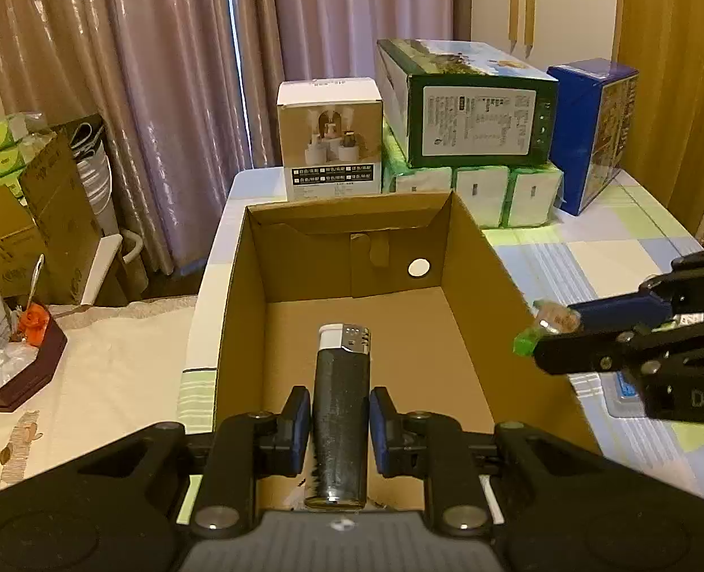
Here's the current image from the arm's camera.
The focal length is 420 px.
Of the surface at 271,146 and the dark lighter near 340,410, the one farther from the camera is the surface at 271,146.
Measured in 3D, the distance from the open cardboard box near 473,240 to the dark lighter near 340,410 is 27.5 centimeters.
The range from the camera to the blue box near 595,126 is 51.5 centimeters.
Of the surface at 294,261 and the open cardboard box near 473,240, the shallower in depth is the open cardboard box near 473,240.
